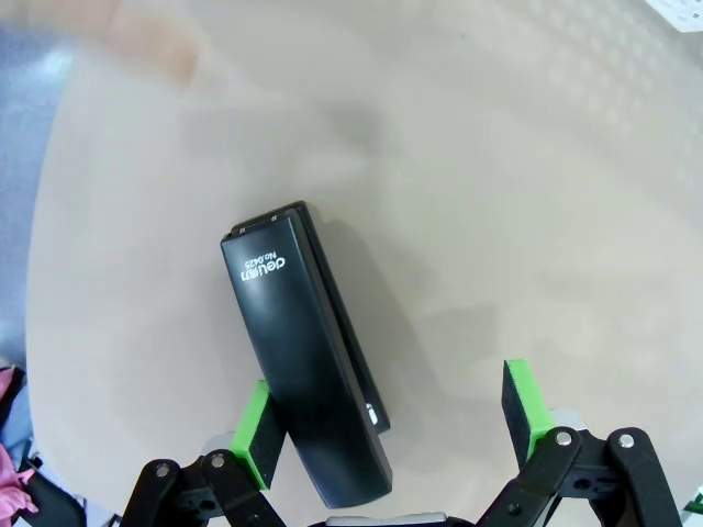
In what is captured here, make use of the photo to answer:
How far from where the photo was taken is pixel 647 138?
15.9 cm

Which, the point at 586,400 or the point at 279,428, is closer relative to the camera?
the point at 279,428

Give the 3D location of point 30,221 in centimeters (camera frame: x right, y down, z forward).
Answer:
(-110.4, -16.6, 104.0)

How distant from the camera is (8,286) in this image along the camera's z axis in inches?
43.42

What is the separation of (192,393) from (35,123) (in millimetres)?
1339

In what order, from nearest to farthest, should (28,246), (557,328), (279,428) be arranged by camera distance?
(279,428), (557,328), (28,246)

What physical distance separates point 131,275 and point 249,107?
9.5 centimetres

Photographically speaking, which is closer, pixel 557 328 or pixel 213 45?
pixel 213 45

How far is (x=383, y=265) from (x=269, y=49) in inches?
4.11

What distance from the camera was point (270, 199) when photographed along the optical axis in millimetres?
163

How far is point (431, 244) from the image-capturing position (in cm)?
17.1

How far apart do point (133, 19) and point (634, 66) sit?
0.800ft

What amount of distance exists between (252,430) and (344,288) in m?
0.08

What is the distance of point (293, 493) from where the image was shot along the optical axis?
0.21 m

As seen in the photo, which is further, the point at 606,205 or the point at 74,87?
the point at 606,205

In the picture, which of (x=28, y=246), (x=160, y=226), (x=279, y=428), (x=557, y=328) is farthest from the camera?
(x=28, y=246)

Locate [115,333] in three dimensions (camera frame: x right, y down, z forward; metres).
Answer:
(-0.121, 0.032, 0.177)

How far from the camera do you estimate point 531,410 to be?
0.10 metres

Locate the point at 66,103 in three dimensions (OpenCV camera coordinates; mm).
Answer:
(-137, -79, 144)

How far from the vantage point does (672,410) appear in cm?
21.3

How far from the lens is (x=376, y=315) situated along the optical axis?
0.18 metres

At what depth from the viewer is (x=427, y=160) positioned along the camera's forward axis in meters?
0.16

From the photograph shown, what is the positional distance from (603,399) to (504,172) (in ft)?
0.51
